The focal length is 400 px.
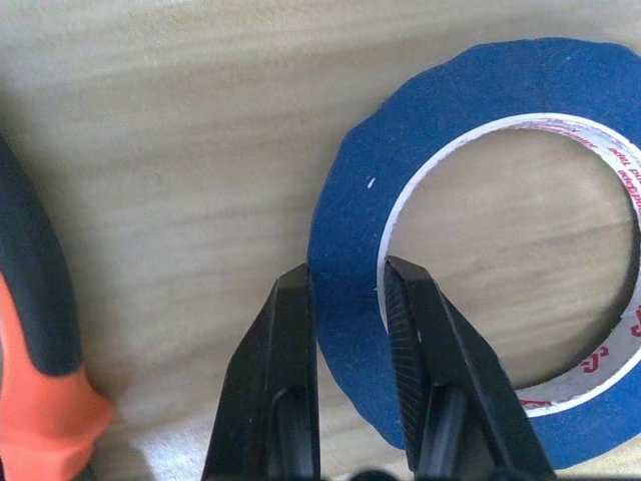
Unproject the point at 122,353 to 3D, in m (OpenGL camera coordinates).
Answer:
(-0.053, -0.031, -0.108)

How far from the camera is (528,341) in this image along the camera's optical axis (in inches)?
4.75

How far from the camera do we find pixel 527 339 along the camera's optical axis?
12.1 centimetres

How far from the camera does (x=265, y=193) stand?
0.349 feet

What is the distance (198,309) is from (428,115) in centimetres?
7.9

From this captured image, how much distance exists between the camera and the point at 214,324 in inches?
4.35

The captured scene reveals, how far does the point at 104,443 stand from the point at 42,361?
0.112ft

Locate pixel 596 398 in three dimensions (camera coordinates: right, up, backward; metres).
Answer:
(0.078, -0.044, -0.108)

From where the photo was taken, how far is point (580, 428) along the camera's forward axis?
10.8 centimetres

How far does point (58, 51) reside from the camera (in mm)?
95

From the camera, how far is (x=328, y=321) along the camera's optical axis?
97 millimetres

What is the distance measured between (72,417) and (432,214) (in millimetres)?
108

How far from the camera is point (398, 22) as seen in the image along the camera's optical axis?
10.4 centimetres

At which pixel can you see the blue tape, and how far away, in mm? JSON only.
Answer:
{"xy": [361, 200], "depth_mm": 96}

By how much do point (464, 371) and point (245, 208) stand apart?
6.7 centimetres
